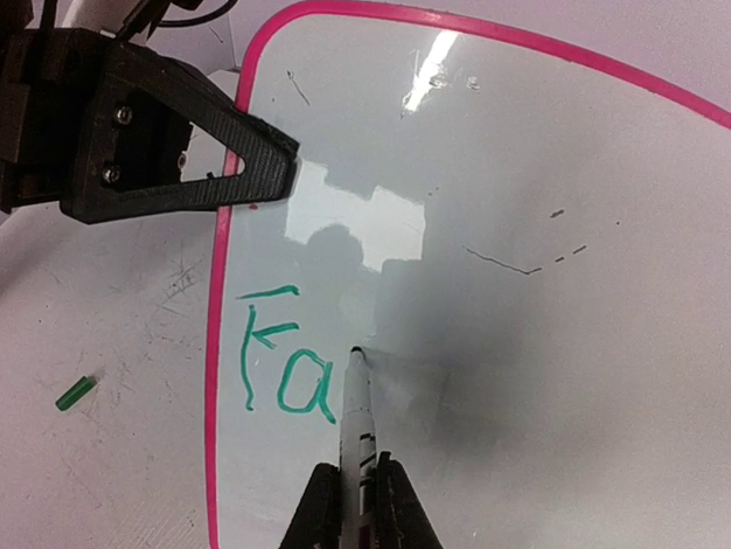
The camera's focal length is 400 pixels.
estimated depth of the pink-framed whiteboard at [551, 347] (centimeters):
12.5
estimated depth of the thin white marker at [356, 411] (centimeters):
10.8
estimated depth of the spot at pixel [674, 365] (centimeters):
11.7
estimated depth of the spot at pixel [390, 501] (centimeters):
7.1
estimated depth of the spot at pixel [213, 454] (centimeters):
16.6
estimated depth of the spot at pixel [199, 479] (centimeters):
25.7
